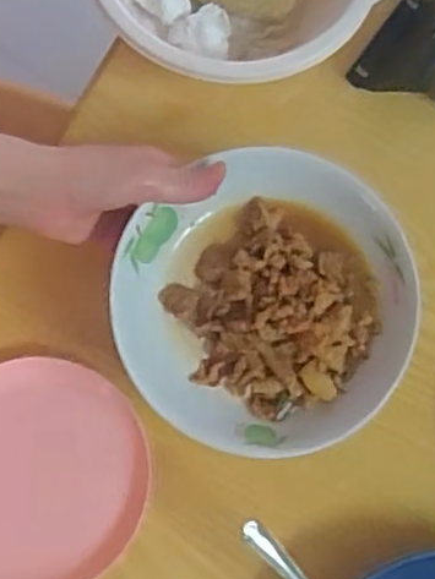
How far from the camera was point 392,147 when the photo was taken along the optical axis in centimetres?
57.7

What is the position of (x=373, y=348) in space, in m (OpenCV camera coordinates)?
(0.098, 0.036, 0.478)

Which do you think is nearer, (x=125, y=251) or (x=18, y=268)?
(x=125, y=251)

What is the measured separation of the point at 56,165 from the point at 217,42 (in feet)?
0.605

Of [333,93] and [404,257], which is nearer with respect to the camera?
[404,257]

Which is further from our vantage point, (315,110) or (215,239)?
(315,110)

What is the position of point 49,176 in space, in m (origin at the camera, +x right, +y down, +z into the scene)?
(-0.094, -0.065, 0.436)

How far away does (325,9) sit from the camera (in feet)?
1.764

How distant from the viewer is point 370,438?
0.527 meters

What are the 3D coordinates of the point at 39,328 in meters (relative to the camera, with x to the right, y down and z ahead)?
(-0.120, 0.025, 0.535)

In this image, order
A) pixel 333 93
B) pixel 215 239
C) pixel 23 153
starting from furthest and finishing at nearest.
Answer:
pixel 333 93 → pixel 215 239 → pixel 23 153

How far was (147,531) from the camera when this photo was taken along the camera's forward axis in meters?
0.525

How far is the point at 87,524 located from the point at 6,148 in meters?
0.255

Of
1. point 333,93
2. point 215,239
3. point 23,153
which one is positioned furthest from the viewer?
point 333,93

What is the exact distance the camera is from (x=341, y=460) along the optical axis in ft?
1.731

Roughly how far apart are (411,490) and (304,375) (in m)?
0.125

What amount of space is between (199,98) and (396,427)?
0.904ft

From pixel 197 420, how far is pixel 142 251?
10.6 centimetres

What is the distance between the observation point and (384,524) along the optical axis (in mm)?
521

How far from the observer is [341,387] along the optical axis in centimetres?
47.2

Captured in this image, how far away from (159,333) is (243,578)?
0.175m

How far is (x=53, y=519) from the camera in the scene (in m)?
0.524

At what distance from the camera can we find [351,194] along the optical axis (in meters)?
0.469
